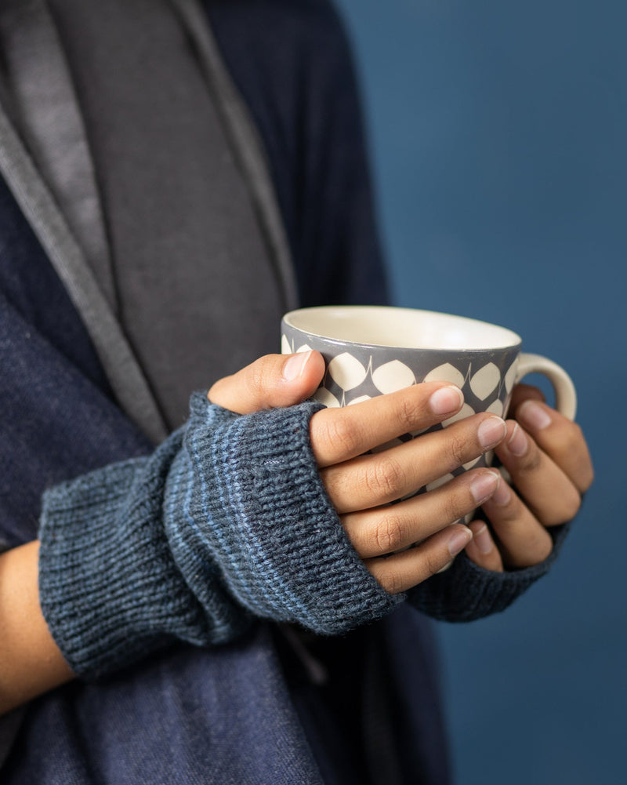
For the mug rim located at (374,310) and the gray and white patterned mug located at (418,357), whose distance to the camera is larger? The mug rim.
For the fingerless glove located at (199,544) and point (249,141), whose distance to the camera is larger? Point (249,141).
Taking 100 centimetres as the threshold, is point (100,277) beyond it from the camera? No.
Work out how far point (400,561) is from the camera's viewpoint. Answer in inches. 17.4 inches.
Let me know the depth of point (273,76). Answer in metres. 0.668 metres.
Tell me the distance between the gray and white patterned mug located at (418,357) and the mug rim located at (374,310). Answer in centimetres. 11.2 centimetres.
